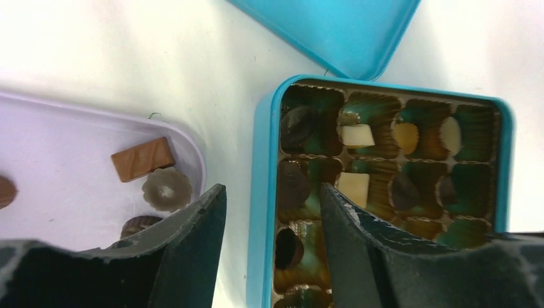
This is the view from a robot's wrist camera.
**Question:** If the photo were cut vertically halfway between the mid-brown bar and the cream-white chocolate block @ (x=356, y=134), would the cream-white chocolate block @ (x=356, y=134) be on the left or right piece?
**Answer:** right

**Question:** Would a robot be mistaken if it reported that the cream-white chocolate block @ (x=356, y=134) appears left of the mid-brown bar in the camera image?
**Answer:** yes

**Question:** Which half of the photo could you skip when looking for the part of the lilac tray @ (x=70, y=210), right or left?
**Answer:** right

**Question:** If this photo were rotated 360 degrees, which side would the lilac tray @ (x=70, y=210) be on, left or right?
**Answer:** left

